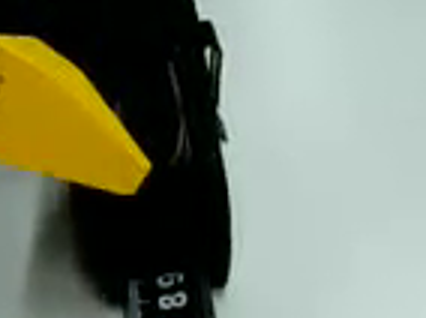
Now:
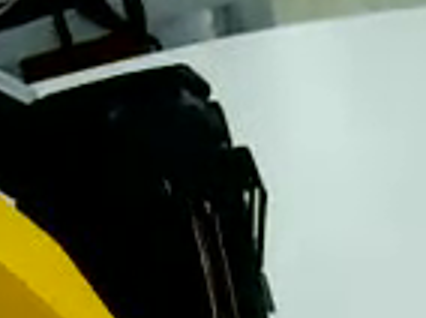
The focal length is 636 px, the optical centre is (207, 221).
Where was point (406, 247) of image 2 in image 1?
[346, 118]
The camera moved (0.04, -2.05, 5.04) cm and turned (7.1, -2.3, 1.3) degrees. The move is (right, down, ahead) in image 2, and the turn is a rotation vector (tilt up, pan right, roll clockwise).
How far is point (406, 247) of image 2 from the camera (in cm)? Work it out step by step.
Same point in image 1: (346, 118)
Lens distortion: too large to triangulate
Depth by eye ≈ 20.3 cm
